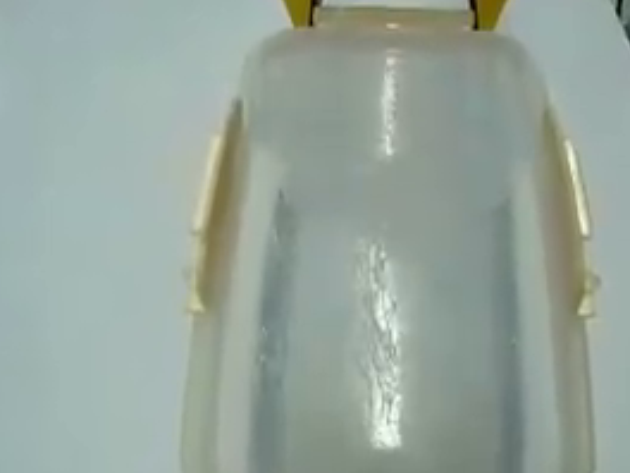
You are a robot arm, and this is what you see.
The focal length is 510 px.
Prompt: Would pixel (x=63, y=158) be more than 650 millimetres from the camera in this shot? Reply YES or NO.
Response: NO

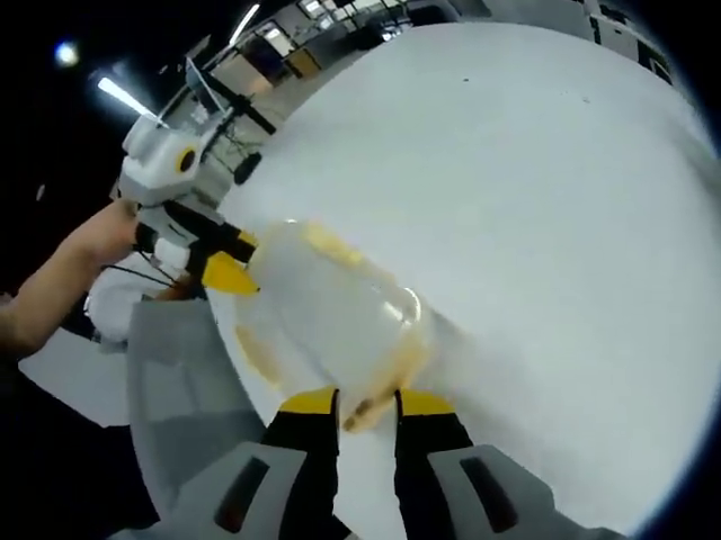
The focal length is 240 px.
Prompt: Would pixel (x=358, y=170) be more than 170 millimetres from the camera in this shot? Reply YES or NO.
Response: YES

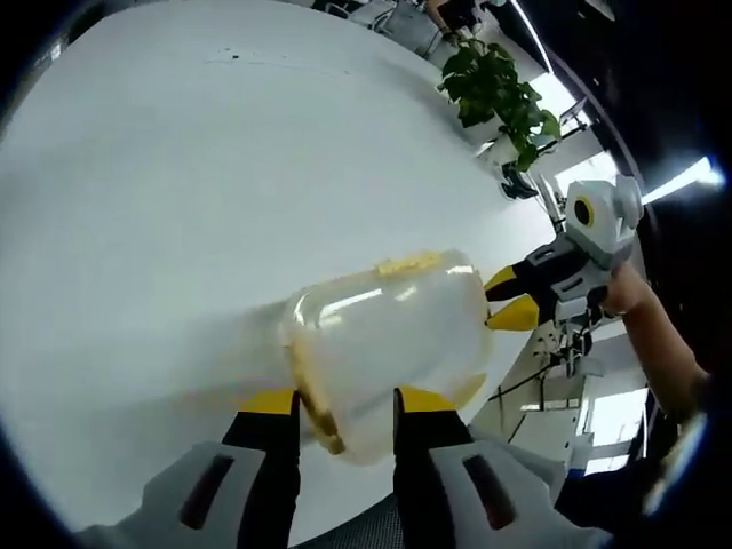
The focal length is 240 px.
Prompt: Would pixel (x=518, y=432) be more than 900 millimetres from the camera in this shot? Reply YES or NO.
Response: YES

